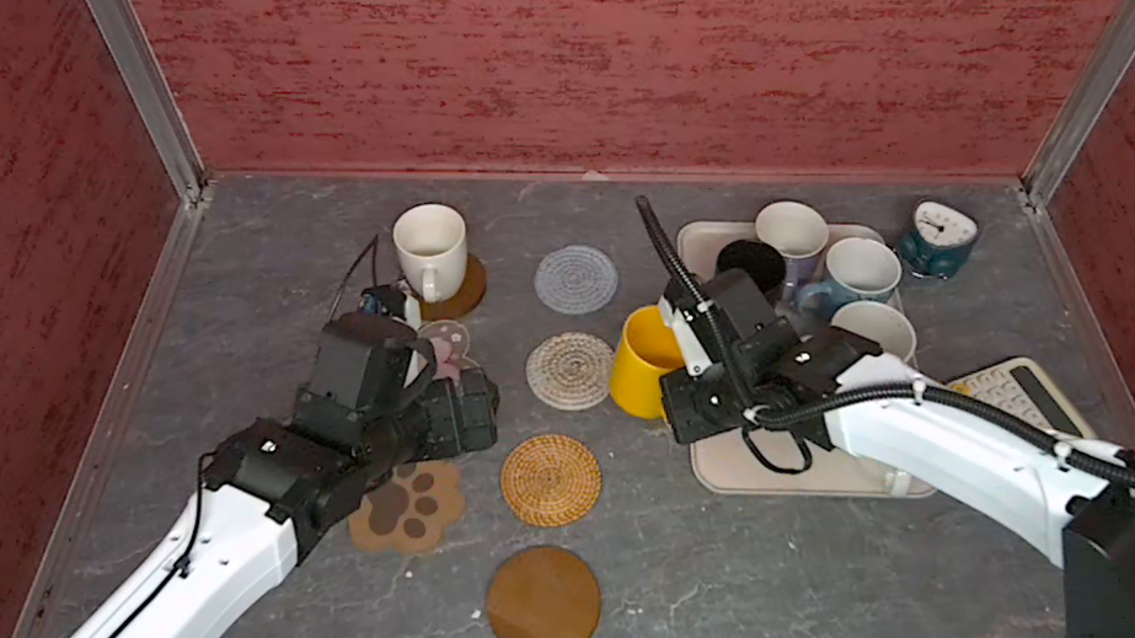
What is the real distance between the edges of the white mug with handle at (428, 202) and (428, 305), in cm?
12.9
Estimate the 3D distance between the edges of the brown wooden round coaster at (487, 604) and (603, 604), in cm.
11.3
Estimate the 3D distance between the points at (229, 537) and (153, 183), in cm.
82.7
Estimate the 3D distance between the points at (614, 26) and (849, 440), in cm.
62.5
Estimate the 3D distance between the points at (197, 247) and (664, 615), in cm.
76.1
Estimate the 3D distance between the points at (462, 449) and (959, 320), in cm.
67.9
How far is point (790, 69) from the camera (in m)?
1.122
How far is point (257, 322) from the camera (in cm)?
108.8
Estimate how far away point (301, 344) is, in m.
1.070
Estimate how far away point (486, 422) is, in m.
0.736
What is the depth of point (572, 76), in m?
1.139
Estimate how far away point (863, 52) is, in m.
1.101
